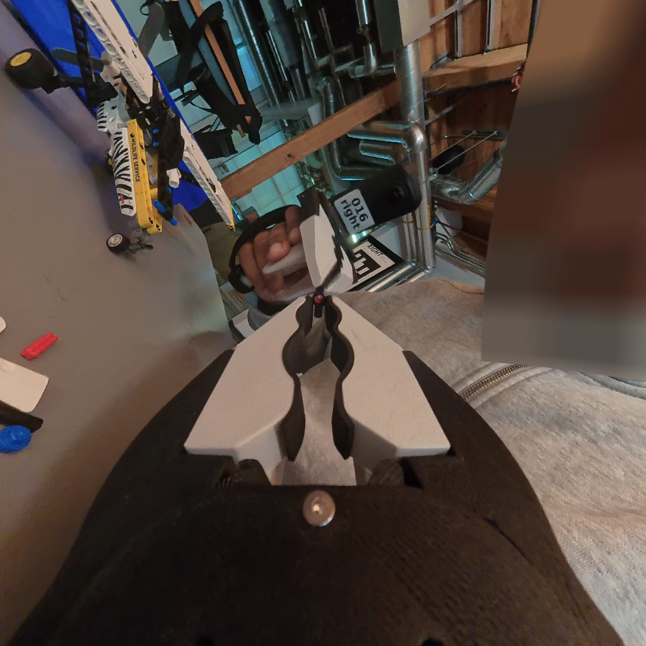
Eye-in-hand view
The distance of the small red pin at pixel (318, 298) from the spot at (226, 79) is about 1756 mm.
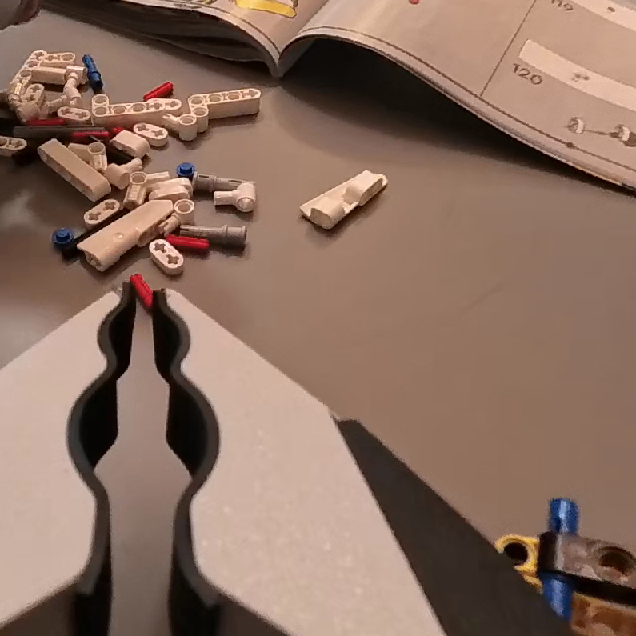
The distance of the spot at (436, 534) from the spot at (378, 577) is about 11 mm.
